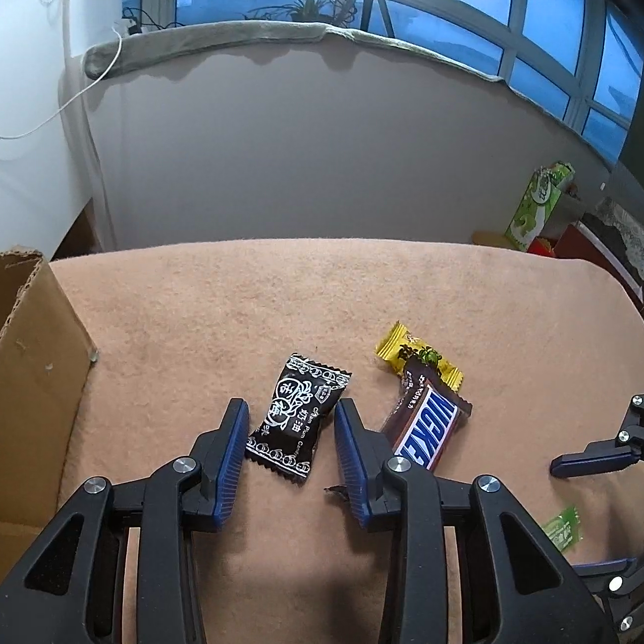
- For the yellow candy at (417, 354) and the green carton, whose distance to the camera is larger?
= green carton
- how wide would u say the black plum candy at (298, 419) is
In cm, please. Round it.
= 2
